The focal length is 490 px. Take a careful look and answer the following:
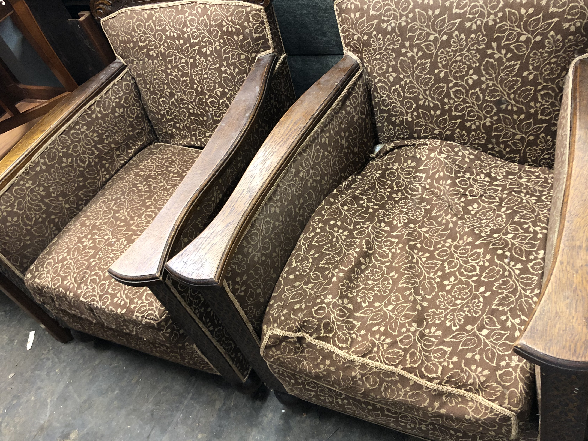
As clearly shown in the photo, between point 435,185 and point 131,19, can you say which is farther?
point 131,19

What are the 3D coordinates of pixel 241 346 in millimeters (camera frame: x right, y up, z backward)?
(-122, -295, -1157)

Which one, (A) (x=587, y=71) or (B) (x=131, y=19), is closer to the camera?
(A) (x=587, y=71)

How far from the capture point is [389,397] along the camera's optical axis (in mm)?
932

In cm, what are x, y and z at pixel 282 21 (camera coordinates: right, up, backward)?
(-3, 61, -148)

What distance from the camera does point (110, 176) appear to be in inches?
63.2

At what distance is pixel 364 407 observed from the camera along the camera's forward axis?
41.4 inches

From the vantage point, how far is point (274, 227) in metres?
1.09

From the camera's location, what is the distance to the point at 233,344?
1.27m

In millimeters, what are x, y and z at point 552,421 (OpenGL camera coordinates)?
(423, -328, -787)

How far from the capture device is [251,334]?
1.11 meters

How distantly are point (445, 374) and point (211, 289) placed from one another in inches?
18.5

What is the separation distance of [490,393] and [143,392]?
109cm

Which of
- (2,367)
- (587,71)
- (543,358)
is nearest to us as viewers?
(543,358)

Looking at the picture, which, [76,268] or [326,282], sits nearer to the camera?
[326,282]

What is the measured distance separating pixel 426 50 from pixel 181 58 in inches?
27.6

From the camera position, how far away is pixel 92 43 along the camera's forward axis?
1598 mm

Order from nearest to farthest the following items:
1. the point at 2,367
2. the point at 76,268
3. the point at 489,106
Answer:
the point at 489,106 → the point at 76,268 → the point at 2,367

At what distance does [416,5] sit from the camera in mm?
1068

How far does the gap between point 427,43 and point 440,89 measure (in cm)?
11

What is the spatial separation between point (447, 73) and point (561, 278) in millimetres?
597

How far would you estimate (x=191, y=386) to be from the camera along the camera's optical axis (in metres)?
1.51

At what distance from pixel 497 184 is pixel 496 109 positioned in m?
0.17
